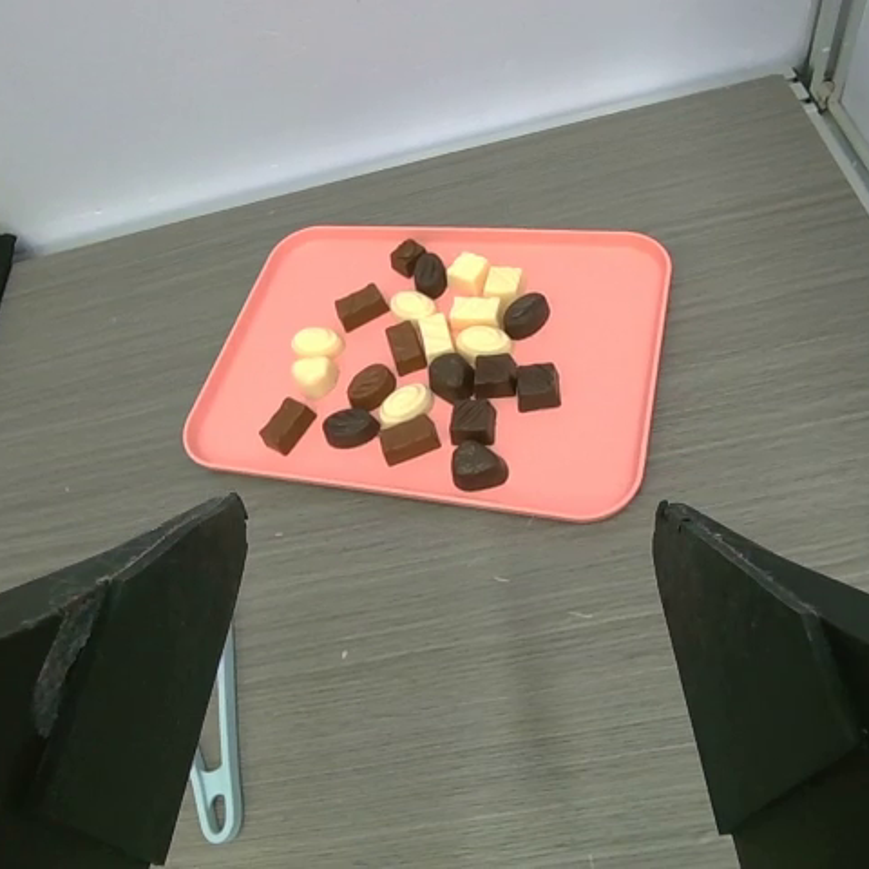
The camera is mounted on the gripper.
**Question:** When adding a border on one side to centre the pink tray near column 576, row 457, which side is left without a border, left or right?
**Answer:** left

**Question:** To move the pink tray near column 576, row 457 to the centre of the picture, should it be slid right or left?
**Answer:** left

